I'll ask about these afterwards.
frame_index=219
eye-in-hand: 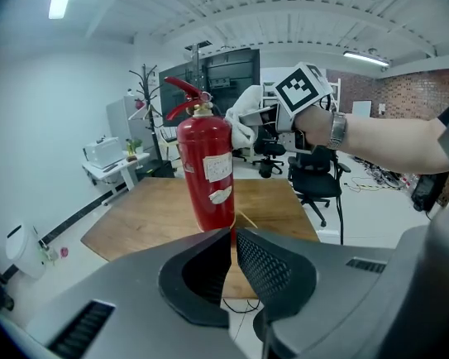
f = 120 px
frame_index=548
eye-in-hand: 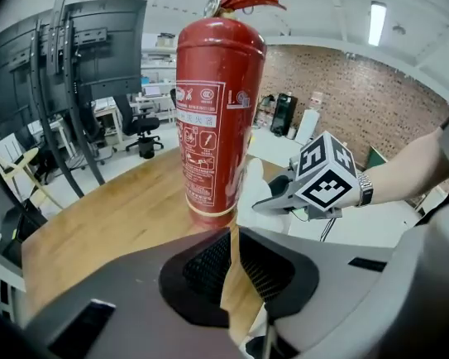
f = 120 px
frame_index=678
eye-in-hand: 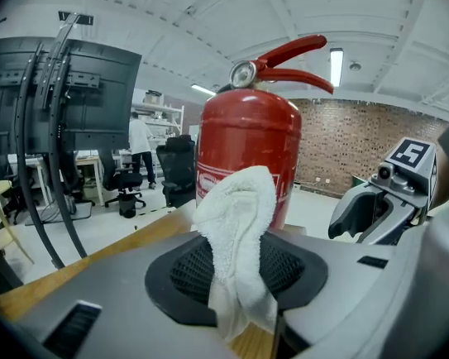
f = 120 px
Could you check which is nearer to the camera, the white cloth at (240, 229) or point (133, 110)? white cloth at (240, 229)
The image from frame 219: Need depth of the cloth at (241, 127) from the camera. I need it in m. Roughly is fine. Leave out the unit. 0.27
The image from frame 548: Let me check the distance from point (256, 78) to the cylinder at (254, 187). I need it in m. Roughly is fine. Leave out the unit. 0.19
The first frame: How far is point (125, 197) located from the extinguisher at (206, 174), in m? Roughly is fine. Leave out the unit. 0.72
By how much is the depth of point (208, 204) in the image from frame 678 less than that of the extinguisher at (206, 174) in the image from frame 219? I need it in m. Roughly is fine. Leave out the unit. 0.18
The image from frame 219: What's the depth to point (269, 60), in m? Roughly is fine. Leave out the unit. 2.32
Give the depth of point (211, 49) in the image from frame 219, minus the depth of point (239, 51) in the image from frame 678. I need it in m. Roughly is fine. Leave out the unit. 0.54
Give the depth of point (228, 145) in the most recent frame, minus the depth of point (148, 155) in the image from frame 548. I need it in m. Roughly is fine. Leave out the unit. -1.58
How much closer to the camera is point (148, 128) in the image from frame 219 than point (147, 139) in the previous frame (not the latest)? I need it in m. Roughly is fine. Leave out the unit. 0.42
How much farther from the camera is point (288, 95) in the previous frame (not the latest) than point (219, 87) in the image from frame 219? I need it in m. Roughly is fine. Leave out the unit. 1.45
